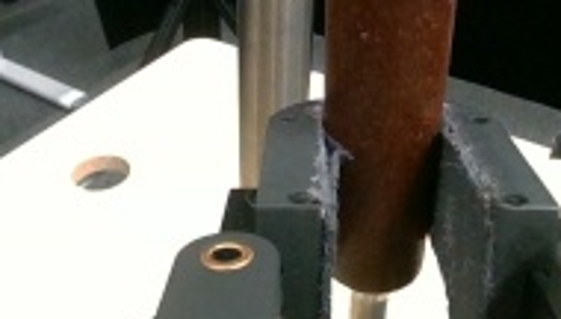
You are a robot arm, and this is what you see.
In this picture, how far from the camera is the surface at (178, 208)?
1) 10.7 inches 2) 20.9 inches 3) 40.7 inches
2) 20.9 inches
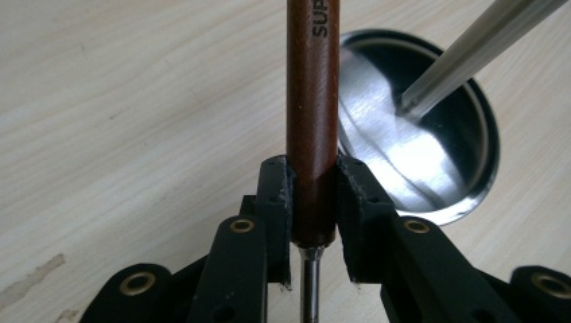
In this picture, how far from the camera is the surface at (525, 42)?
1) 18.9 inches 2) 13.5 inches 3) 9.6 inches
3) 9.6 inches
